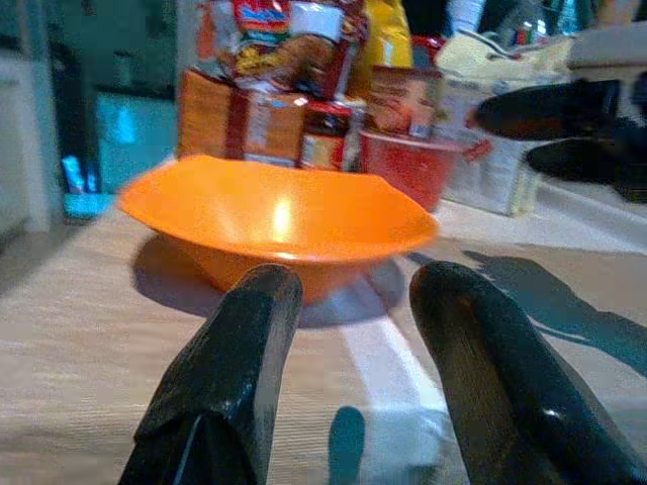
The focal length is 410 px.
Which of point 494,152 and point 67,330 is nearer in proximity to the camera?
point 67,330

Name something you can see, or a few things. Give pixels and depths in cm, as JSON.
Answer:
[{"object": "orange bowl", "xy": [278, 217], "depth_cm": 29.9}]

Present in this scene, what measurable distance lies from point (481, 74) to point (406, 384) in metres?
0.391

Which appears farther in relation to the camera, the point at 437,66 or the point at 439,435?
the point at 437,66

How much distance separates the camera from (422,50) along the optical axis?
1.613 ft

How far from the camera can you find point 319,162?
1.557ft

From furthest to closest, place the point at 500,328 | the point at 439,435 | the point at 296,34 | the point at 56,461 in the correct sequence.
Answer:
the point at 296,34 > the point at 439,435 > the point at 56,461 > the point at 500,328

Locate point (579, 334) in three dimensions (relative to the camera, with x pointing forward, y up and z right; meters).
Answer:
(0.227, -0.052, 0.140)

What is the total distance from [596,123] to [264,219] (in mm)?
206

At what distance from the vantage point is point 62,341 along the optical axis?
16.7 centimetres

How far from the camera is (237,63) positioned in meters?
0.462

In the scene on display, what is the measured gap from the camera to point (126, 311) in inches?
7.53

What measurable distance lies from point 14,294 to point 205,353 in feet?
0.606

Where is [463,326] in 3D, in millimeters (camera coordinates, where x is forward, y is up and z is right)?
(76, -16, 25)

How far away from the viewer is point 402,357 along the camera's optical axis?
0.189 m

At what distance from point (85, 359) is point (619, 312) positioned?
0.292 m

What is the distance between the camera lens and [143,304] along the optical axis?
7.78 inches

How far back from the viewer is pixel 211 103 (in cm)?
46.5
